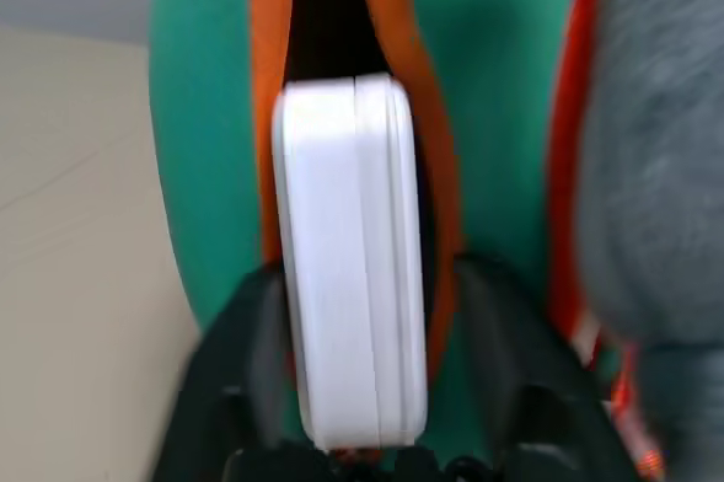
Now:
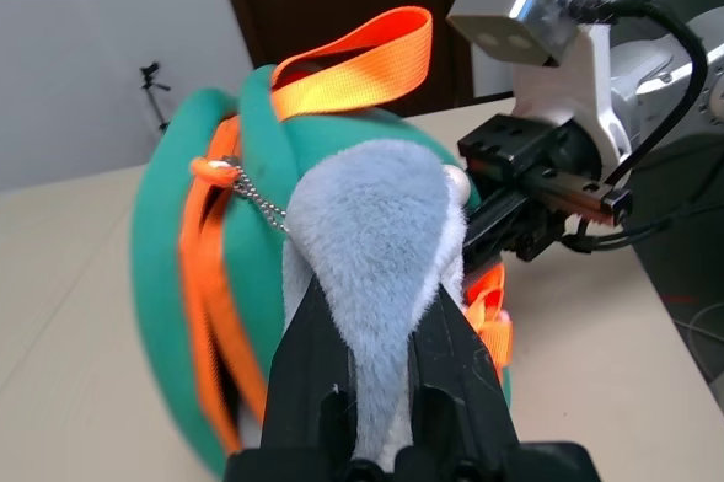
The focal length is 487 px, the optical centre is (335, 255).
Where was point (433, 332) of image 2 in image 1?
on the gripper
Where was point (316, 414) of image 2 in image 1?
on the gripper
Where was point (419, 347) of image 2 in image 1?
on the gripper
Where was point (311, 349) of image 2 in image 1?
on the gripper
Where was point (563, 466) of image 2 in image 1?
on the gripper
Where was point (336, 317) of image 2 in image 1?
moved
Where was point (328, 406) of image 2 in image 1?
on the gripper
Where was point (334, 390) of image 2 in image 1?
on the gripper
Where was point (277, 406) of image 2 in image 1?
on the gripper
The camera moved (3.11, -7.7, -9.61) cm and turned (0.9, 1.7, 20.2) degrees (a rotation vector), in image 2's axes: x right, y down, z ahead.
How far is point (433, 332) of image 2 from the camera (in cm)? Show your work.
In image 1: it moves with the camera, so can't triangulate
Depth by eye ≈ 9.4 cm
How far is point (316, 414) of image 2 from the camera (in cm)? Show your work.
In image 1: it moves with the camera, so can't triangulate
Depth by eye ≈ 7.8 cm
